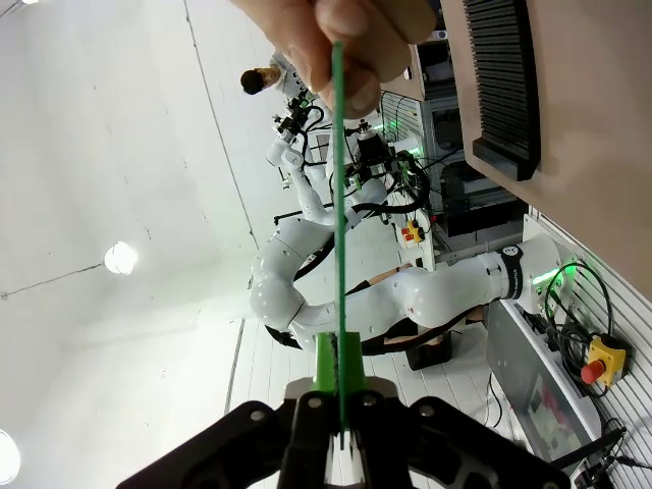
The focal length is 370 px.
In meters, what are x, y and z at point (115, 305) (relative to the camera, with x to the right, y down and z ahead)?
(-3.290, 0.814, 5.021)

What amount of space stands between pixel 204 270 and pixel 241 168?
1.687 meters

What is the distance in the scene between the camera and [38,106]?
3833mm

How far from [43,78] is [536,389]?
6.145m

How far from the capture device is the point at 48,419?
10.182ft

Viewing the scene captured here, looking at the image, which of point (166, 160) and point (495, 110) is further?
point (166, 160)

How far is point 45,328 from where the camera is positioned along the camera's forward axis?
13.335ft

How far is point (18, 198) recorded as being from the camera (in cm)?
394.6

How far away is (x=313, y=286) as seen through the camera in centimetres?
455.6

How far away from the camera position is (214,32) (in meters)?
4.068

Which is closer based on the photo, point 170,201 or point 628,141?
point 628,141

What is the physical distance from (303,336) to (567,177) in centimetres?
61.5

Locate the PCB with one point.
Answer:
(336, 204)

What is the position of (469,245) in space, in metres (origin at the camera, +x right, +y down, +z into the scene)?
(0.979, -0.053, 2.406)

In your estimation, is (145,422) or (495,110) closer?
(495,110)

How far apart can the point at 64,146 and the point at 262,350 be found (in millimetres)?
4107

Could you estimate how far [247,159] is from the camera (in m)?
5.005

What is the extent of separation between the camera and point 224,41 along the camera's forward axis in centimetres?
415.9
